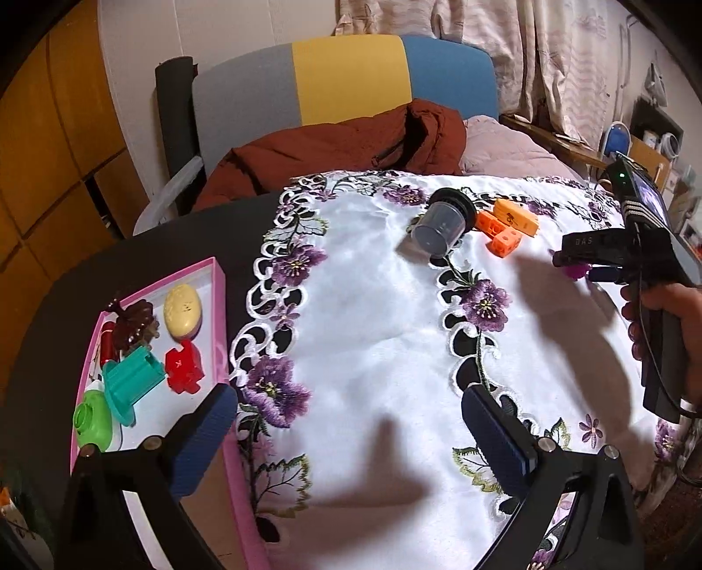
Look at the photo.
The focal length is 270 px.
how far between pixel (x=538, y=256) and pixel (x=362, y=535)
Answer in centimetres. The distance is about 33.7 cm.
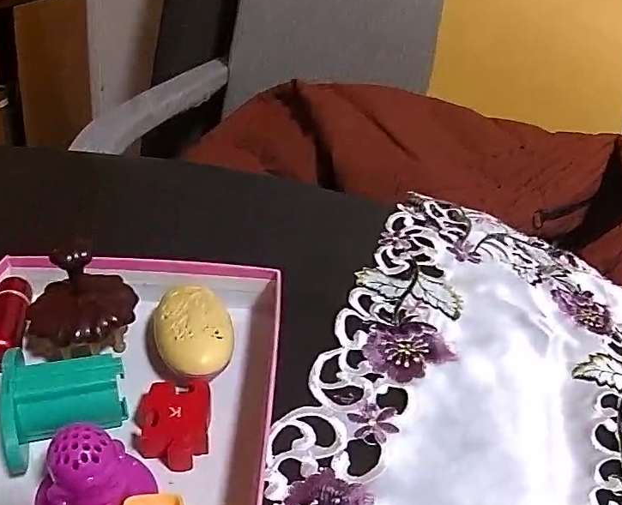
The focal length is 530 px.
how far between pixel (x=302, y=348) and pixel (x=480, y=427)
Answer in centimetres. The distance is about 11.5 cm.
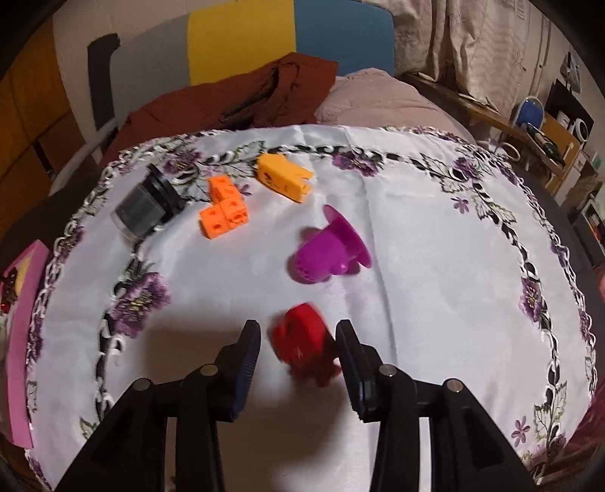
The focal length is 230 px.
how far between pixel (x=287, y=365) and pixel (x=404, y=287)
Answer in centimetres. The distance is about 10.9 cm.
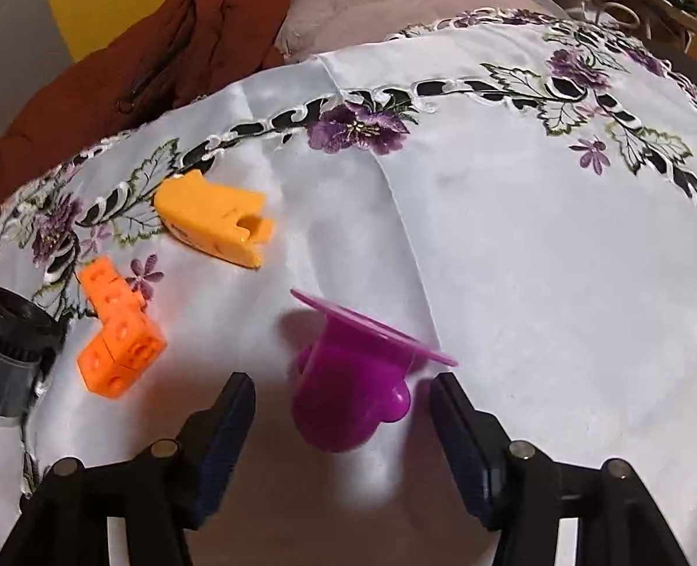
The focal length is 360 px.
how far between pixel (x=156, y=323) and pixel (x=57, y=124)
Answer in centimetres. The distance is about 51.6 cm.
